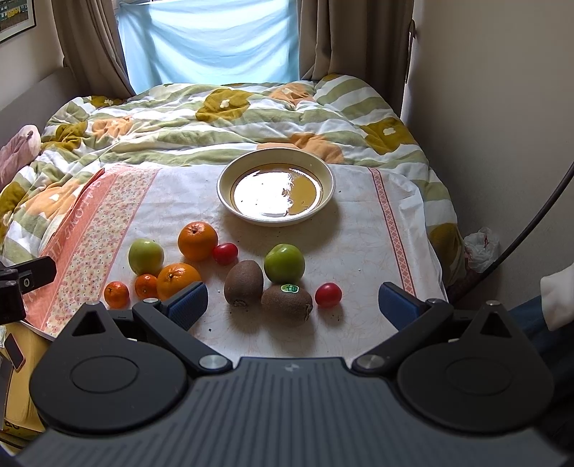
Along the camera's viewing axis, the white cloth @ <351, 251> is 386 mm out.
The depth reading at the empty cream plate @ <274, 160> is 517 mm.
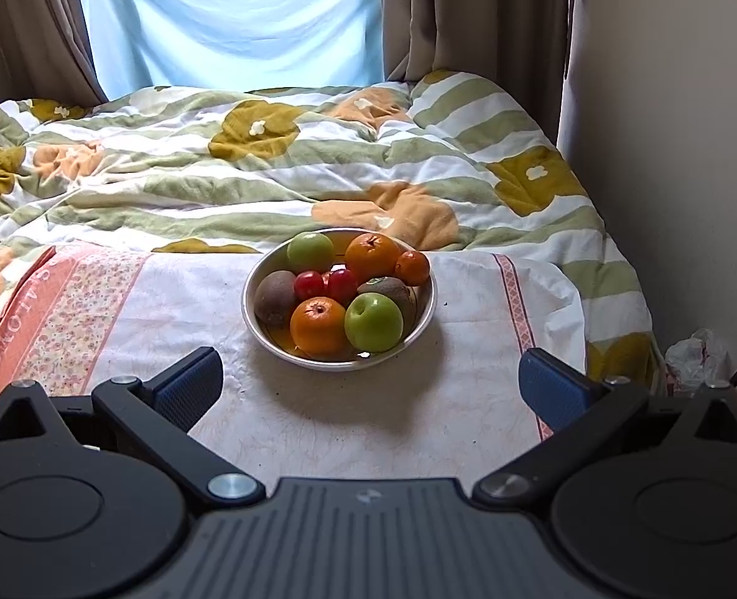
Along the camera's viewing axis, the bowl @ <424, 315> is 450 mm out.
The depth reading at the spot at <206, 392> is 121 mm.
